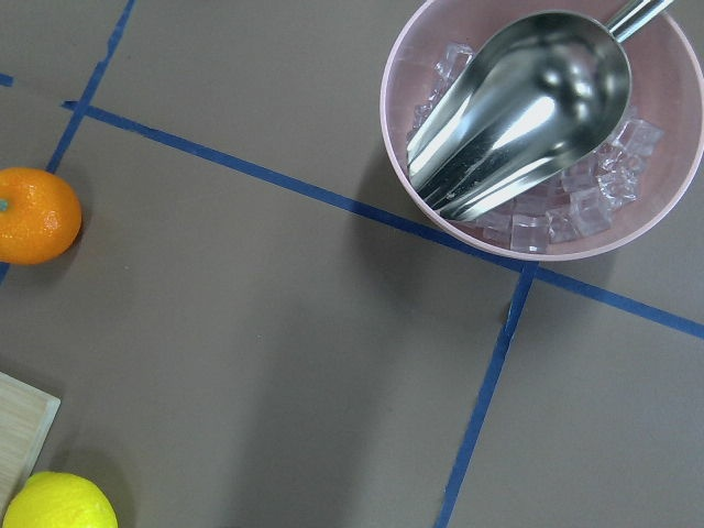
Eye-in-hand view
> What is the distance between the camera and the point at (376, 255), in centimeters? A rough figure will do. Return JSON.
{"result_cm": 41}
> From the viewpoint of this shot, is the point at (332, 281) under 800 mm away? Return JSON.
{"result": true}
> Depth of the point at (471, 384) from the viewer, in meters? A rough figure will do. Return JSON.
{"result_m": 0.39}
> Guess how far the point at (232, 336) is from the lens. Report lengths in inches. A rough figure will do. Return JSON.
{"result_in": 16}
